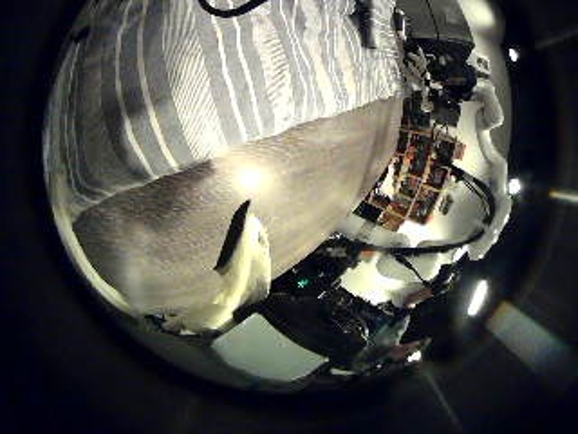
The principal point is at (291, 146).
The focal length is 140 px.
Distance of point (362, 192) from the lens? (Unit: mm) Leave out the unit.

381

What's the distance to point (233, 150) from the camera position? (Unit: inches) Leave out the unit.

4.1

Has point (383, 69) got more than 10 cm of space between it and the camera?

Yep

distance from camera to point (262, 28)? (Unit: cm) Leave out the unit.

7.9

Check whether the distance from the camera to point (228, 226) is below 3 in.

Nope

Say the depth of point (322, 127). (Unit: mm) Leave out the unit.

169

